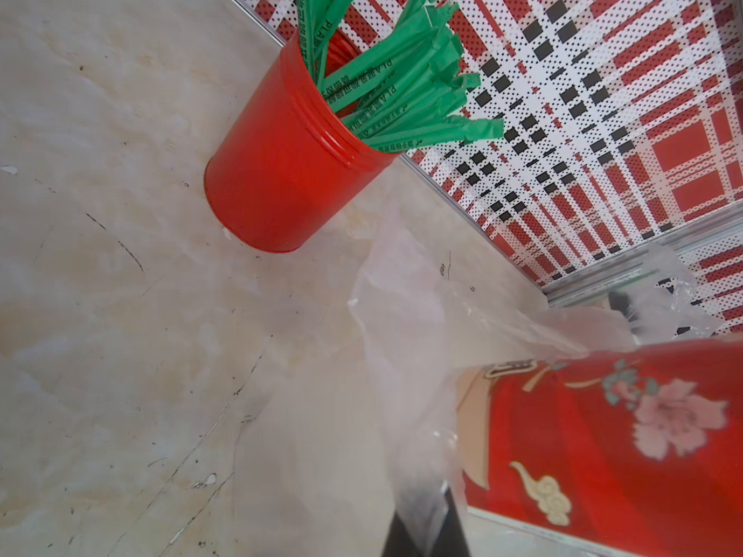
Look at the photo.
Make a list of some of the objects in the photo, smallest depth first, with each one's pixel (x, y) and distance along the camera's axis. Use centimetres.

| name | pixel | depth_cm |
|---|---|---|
| green wrapped straw | [455, 128] | 25.0 |
| red metal bucket | [287, 164] | 26.2 |

